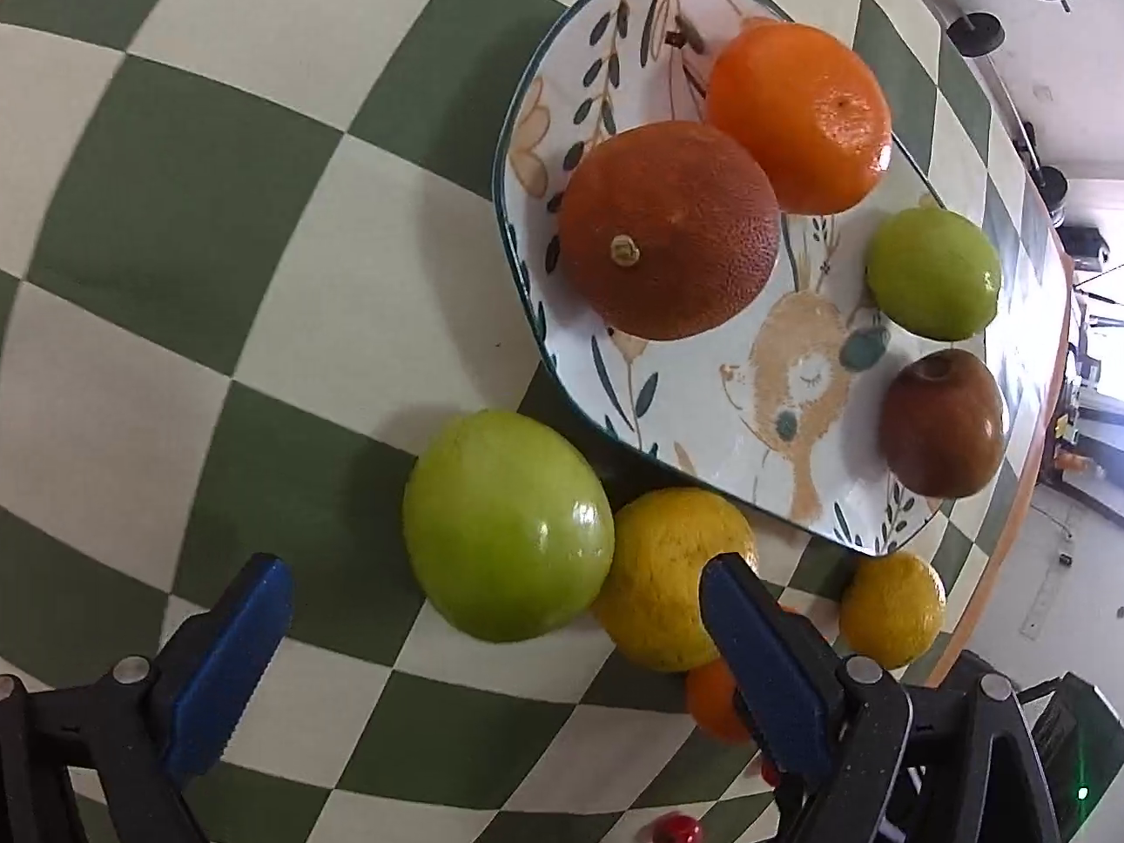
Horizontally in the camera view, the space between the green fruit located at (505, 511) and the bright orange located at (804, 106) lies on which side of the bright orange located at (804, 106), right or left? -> left
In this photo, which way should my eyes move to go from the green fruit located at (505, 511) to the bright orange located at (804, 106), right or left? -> right
